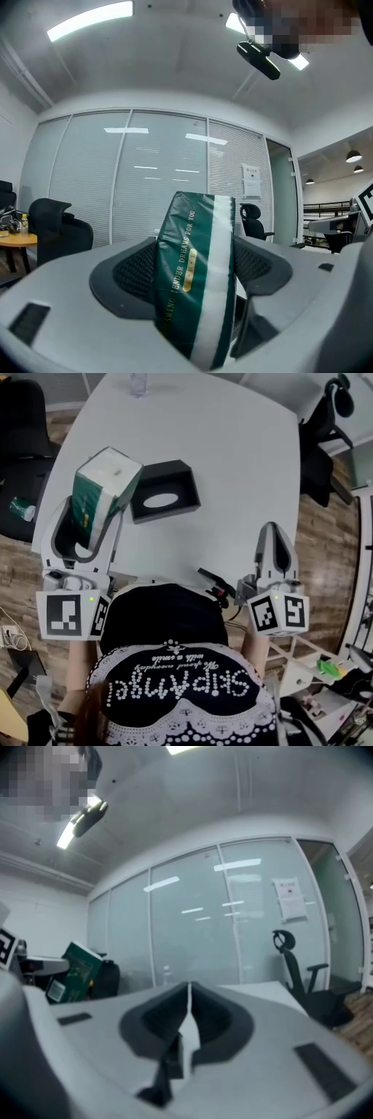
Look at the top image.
How far back from the lens is the pack at (196, 270), in m? Digits only.
0.07
I'm trying to tell which is farther from the camera, the surface at (204, 139) or the surface at (111, 223).
surface at (204, 139)
Looking at this photo, what's the depth of the surface at (254, 165), in m? Digits only.
1.47
How far is the surface at (177, 168) from where the picture was taken, in m? Digits only.
1.27
How far back from the lens is the surface at (269, 195), in m? Digits only.
1.45
